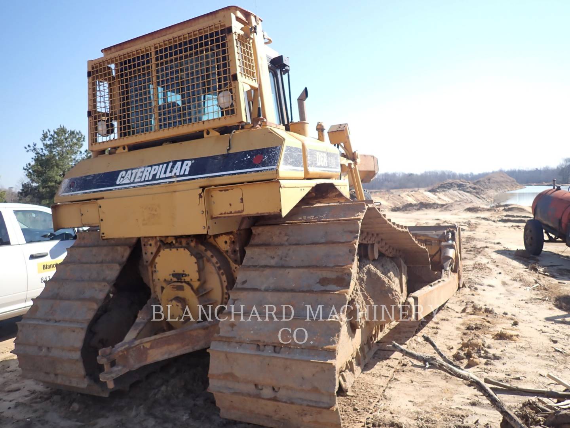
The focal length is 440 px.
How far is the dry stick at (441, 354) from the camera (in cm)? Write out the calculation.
Edge pixels: (423, 334), (460, 369)
Physical size ~ 33.5 cm
Size in pixels = sqrt((460 - 423)**2 + (369 - 334)**2) = 51 px
Distance from the camera = focal length * physical size / size in pixels = 440 * 33.5 / 51 = 289.0 cm
